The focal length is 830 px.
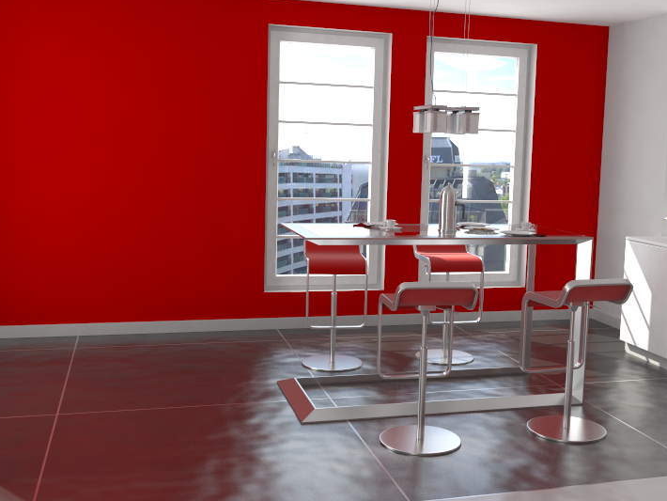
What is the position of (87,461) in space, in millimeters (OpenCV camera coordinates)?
(-1125, 970, 3932)

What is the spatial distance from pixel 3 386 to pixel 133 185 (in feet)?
6.18

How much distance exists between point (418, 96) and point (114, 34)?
94.5 inches

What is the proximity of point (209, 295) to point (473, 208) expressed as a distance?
2.36m

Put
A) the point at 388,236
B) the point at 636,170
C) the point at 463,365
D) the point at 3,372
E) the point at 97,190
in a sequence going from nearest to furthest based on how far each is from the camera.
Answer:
the point at 388,236
the point at 3,372
the point at 463,365
the point at 97,190
the point at 636,170

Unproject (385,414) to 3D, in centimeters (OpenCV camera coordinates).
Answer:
(29, 91, 460)

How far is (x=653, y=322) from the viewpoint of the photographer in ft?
18.9

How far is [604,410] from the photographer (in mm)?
4777

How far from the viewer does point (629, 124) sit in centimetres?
684

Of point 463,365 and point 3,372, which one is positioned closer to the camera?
point 3,372

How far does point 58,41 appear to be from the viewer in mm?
6141

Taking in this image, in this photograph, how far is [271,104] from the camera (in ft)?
21.8

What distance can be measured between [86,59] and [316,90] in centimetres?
174

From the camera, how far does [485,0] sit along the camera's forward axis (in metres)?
6.15

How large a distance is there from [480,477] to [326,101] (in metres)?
3.80

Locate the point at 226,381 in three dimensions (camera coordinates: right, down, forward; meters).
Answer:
(-0.66, 0.81, 5.27)

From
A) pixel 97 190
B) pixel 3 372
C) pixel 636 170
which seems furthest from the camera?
pixel 636 170

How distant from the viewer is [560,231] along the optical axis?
16.6 ft

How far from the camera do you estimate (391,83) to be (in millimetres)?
6743

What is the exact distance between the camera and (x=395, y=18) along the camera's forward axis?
21.9 feet

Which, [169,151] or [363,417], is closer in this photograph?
[363,417]

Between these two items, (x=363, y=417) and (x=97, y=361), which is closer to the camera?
(x=363, y=417)

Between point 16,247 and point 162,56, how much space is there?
176cm
